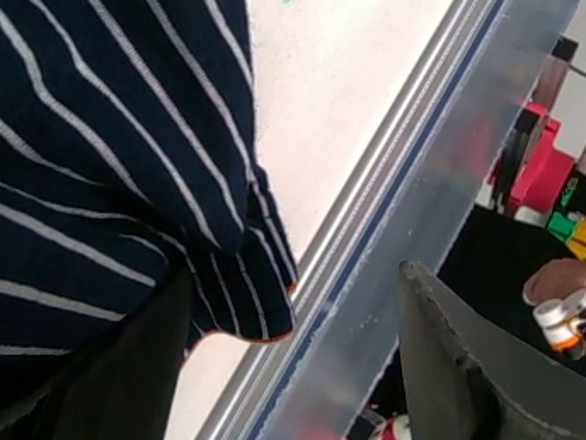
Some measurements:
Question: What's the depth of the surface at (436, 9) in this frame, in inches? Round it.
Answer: around 11 in

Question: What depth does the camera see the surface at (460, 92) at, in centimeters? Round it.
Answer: around 38 cm

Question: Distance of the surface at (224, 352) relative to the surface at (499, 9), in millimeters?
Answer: around 256 mm

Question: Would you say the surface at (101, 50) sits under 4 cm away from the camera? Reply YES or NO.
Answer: NO

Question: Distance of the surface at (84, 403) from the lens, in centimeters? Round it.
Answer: around 9 cm

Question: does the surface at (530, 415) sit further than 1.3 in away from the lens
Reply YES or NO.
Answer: YES

